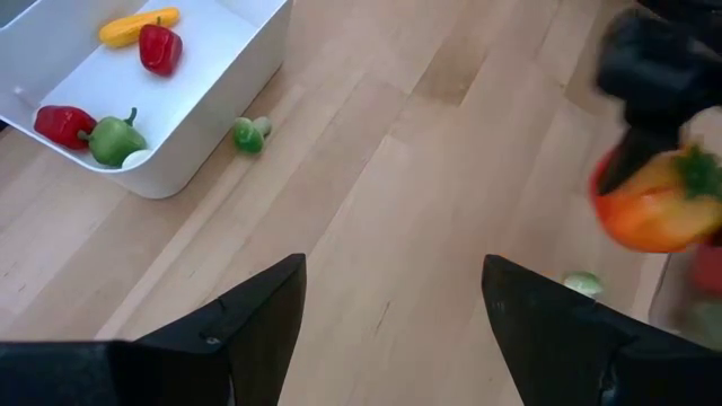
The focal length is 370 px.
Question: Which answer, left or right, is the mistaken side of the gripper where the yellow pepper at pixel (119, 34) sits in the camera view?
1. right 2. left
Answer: 1

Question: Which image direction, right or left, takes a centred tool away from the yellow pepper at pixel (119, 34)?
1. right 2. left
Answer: 1

